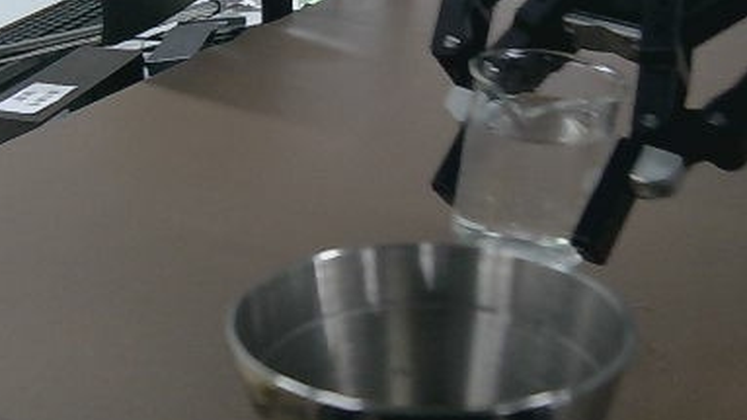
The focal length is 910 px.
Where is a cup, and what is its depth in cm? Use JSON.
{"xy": [432, 383], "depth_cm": 23.1}
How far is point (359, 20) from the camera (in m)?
1.11
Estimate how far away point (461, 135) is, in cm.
31.8
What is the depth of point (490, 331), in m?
0.23
